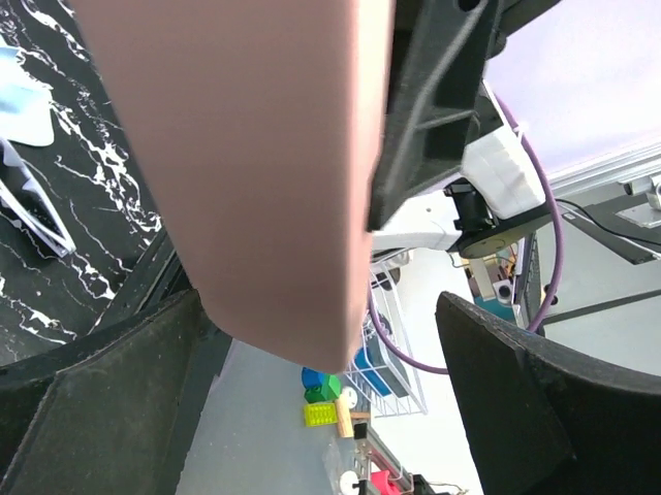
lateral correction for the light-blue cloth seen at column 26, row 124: Left.
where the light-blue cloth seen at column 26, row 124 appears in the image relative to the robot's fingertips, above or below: Above.
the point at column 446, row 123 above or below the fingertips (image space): Above.
